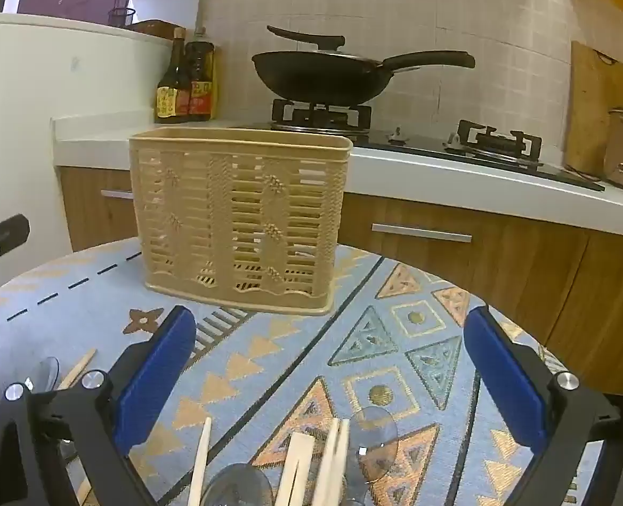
### Tell me how far into the scene the spot at (182, 413) sits, measured from the camera. No need to be exact.
Looks like 182 millimetres.

### So how far away from us is the spot at (206, 5) in this picture? No need to be exact.
Depth: 848 millimetres.

### Depth of the spot at (274, 138) from the viewer? No need to be exact.
Maybe 287 millimetres.

### the spot at (518, 236) vs the spot at (254, 355), which is further away
The farther one is the spot at (518, 236).

### What is the depth value of the spot at (425, 289)? No need to be exact.
The depth is 335 millimetres.

### Distance from the spot at (254, 355) to the spot at (182, 413)? No need to be exact.
I get 75 millimetres.

